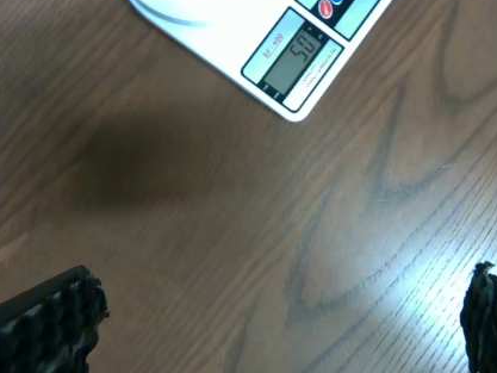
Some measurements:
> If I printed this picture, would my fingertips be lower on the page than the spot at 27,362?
no
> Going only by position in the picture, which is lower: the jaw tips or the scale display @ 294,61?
the jaw tips
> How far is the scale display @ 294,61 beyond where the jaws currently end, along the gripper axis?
238 mm
